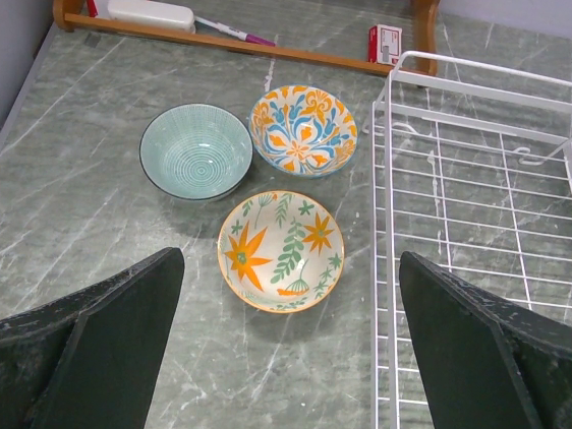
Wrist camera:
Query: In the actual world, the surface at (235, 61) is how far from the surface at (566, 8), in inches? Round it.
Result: 21 inches
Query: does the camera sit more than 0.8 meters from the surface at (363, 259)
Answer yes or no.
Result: no
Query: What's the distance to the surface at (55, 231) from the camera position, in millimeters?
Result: 409 millimeters
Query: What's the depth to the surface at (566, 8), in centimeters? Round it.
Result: 60 centimeters
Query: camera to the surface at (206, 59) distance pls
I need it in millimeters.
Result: 521 millimeters
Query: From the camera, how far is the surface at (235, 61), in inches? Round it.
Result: 21 inches
